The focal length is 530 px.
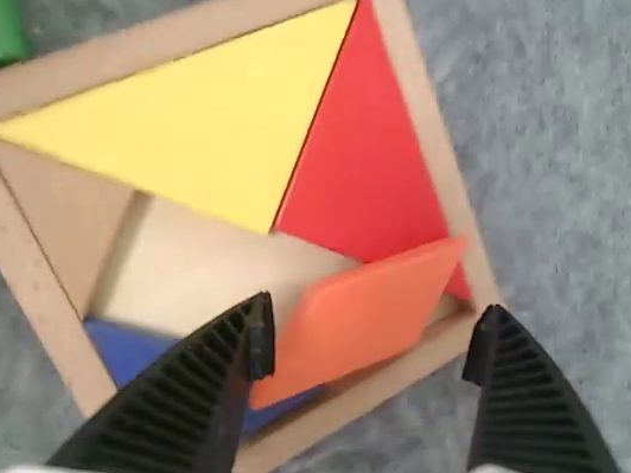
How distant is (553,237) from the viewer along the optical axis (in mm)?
188

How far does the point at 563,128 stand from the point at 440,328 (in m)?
0.08

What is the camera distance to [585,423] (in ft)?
0.29

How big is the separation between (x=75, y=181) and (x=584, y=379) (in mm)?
185

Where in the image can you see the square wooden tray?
(419, 109)

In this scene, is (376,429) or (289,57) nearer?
(289,57)

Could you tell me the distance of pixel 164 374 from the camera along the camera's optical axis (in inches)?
3.87

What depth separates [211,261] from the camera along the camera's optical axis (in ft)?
0.46

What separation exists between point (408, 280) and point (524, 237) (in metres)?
0.06

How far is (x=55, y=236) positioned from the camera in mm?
126

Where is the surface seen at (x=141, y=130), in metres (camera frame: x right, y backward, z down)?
(-0.042, -0.128, -0.025)

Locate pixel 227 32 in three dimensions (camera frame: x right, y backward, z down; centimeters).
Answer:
(-2.2, -13.3, -5.1)

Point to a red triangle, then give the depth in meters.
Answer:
(371, 161), 0.151 meters

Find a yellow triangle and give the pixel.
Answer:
[189, 121]

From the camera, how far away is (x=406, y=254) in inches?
5.70

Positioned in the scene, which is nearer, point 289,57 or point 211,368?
point 211,368

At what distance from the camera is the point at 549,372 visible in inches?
3.99

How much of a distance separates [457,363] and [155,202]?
0.11 m

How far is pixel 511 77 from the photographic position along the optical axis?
0.17 m

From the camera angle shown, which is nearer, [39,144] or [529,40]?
[39,144]
